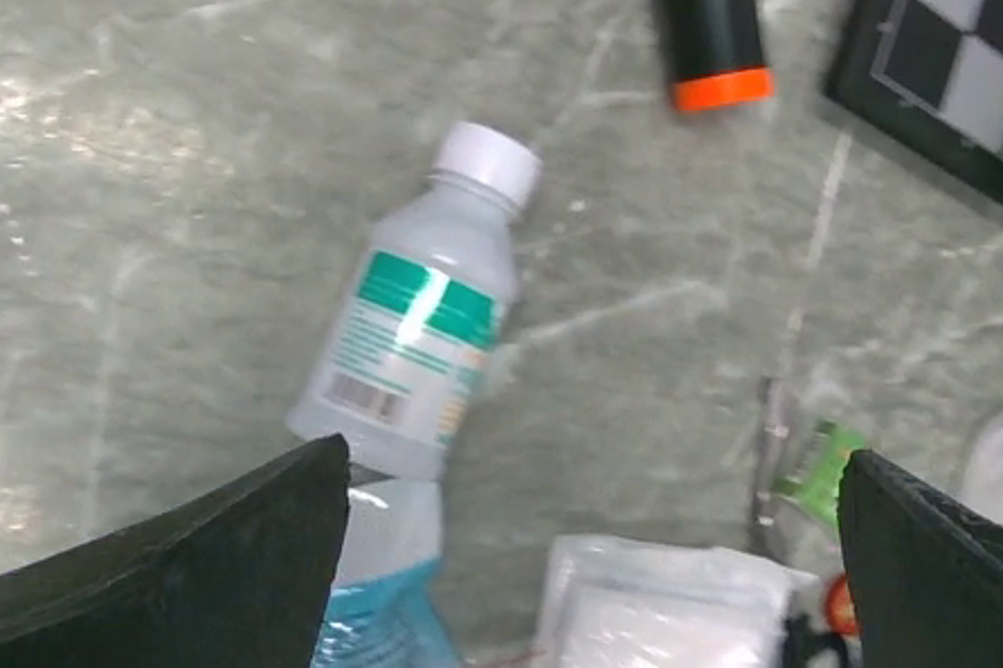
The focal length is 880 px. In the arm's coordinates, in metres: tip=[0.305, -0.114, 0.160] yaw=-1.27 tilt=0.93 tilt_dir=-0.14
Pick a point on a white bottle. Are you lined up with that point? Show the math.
White bottle: at (396, 374)
Where the gripper would land, going straight down: (424, 402)
Offset right in the picture ≈ -0.007 m
Offset up in the picture ≈ 0.008 m
Picture right, in the arm's axes = (cos(yaw), sin(yaw)) = (cos(-1.27), sin(-1.27)) = (0.296, -0.955)
Picture up, in the arm's axes = (-sin(yaw), cos(yaw)) = (0.955, 0.296)
Move = offset right × picture right + offset up × picture up = -0.007 × (0.296, -0.955) + 0.008 × (0.955, 0.296) = (0.006, 0.009) m
New position = tip + move = (0.305, -0.114) + (0.006, 0.009) = (0.311, -0.105) m
Length of the move = √(0.006² + 0.009²) = 0.011 m
Lined up (within 0.02 m)? 0.011 < 0.02, so yes
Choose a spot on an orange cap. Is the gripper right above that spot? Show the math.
Orange cap: at (747, 84)
Where the gripper would land, going straight down: (424, 402)
Offset right in the picture ≈ 0.110 m
Offset up in the picture ≈ 0.099 m
Picture right, in the arm's axes = (cos(yaw), sin(yaw)) = (cos(-1.27), sin(-1.27)) = (0.296, -0.955)
Picture up, in the arm's axes = (-sin(yaw), cos(yaw)) = (0.955, 0.296)
Move = offset right × picture right + offset up × picture up = 0.110 × (0.296, -0.955) + 0.099 × (0.955, 0.296) = (0.127, -0.076) m
New position = tip + move = (0.305, -0.114) + (0.127, -0.076) = (0.432, -0.190) m
Length of the move = √(0.127² + (-0.076)²) = 0.148 m
Lined up (within 0.02 m)? 0.148 ≥ 0.02, so no
